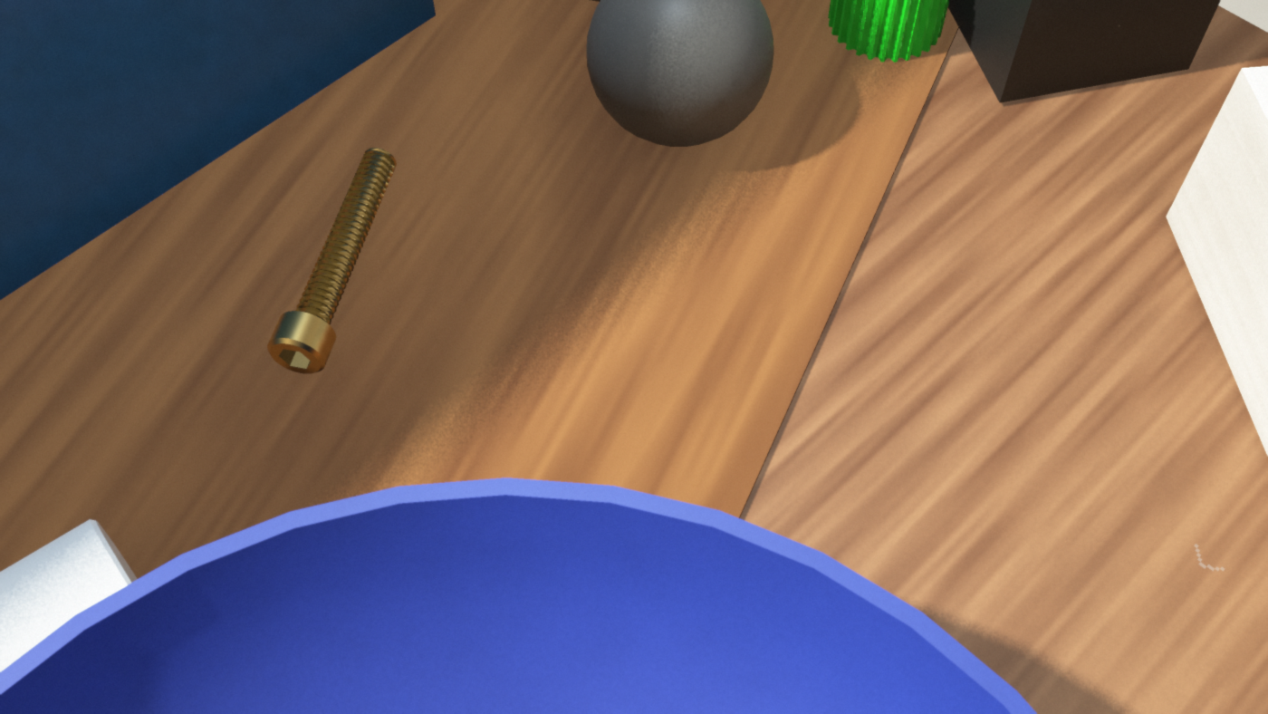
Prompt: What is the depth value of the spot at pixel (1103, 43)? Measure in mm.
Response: The spot at pixel (1103, 43) sits about 314 millimetres away.

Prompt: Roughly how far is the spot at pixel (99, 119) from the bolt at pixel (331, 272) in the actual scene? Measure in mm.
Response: About 59 millimetres apart.

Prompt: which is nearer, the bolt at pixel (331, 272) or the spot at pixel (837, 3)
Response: The bolt at pixel (331, 272) is nearer the lens.

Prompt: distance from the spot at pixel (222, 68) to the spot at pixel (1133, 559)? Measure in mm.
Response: Estimated: 220 millimetres.

